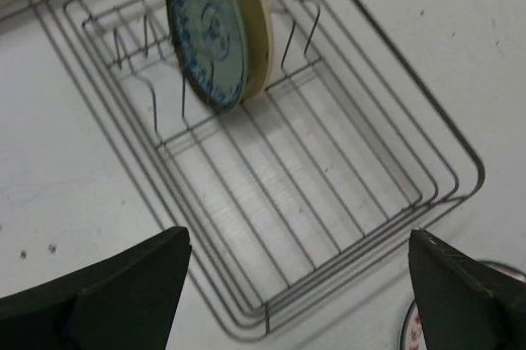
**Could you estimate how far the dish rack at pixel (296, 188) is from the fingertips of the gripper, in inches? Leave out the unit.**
11.1

